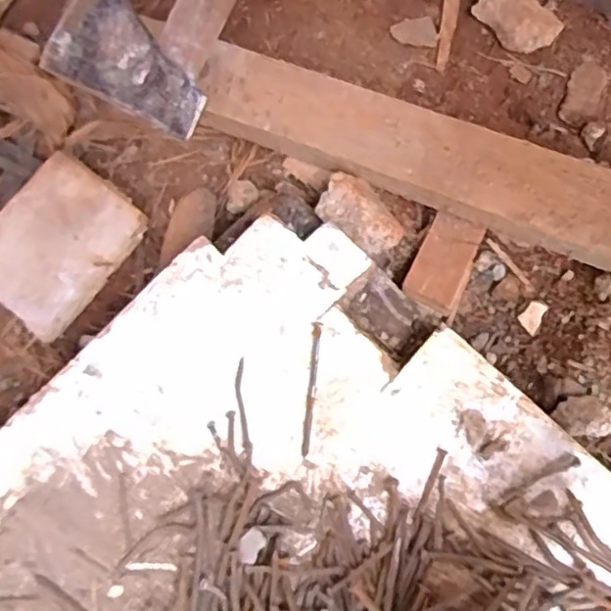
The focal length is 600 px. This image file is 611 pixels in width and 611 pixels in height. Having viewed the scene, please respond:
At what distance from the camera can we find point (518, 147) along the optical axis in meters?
0.36

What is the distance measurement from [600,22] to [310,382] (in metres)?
0.34

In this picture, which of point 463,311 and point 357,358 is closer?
point 357,358

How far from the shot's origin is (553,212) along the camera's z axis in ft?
1.16

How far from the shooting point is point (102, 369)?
0.38 m

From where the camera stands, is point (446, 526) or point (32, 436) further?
point (32, 436)

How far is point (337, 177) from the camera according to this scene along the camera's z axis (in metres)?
0.39

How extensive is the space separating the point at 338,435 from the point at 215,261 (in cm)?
12.8

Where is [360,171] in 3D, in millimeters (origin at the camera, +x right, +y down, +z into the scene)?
(38, -90, 394)

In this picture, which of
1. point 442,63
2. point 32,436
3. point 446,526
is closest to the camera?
point 446,526

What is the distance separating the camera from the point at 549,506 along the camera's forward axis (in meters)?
0.33

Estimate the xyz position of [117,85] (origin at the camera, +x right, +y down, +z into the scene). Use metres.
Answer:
(-0.092, -0.109, 0.298)

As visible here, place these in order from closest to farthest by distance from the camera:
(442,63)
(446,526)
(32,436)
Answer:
(446,526)
(32,436)
(442,63)

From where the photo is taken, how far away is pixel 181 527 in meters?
0.35

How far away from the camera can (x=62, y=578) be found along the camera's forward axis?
36.0cm

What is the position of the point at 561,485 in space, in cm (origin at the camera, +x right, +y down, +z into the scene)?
(14.4, 10.0, 33.3)

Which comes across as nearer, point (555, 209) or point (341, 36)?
point (555, 209)

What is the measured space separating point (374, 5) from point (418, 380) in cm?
28.8

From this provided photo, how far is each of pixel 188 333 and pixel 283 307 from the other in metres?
0.06

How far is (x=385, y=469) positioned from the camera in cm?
34.9

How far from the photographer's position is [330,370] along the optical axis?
1.183 feet

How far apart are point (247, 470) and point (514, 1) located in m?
0.36

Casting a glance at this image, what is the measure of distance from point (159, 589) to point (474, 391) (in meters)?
0.20
